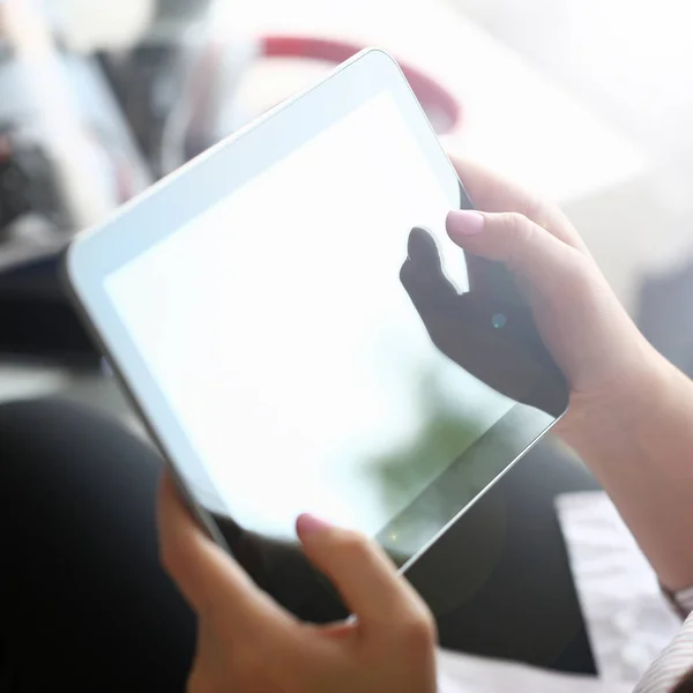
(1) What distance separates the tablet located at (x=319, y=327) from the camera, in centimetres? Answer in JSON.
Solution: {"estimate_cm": 44.1}
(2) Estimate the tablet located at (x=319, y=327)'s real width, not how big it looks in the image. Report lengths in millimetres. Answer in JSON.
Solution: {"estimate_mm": 144}
